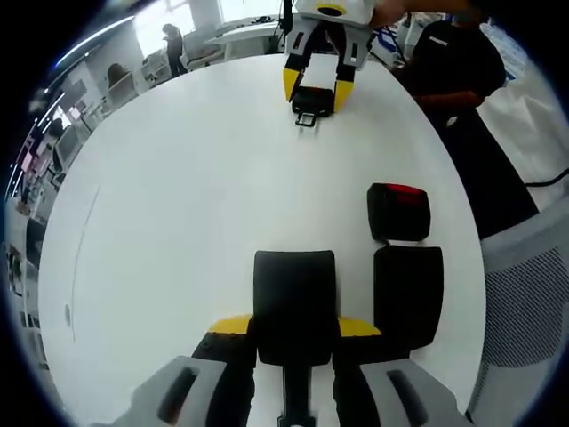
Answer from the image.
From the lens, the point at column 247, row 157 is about 176 millimetres away.
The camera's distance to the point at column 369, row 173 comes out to 166 millimetres.
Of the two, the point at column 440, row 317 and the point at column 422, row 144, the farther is the point at column 422, row 144.
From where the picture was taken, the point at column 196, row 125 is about 205 millimetres away.
